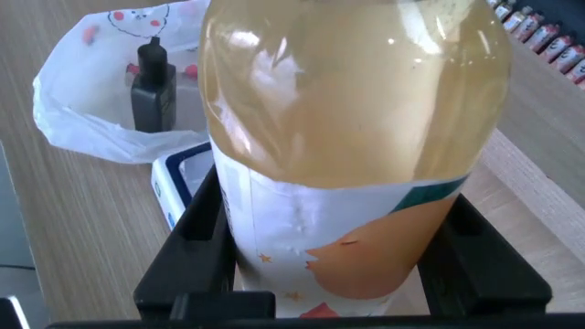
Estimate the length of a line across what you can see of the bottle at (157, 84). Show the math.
Actual size ≈ 5.3 cm
Endpoints: (132, 84), (175, 84)
Size in the image = 175 - 132 = 43 px
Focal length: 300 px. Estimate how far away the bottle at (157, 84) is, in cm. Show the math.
Depth = focal length × actual size / size in the image = 300 × 5.3 / 43 = 37.0 cm
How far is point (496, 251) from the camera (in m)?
0.077
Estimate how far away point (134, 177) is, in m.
0.375
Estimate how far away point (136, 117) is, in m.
0.393
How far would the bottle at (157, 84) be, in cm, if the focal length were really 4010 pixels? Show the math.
Depth = focal length × actual size / size in the image = 4010 × 5.3 / 43 = 494.3 cm
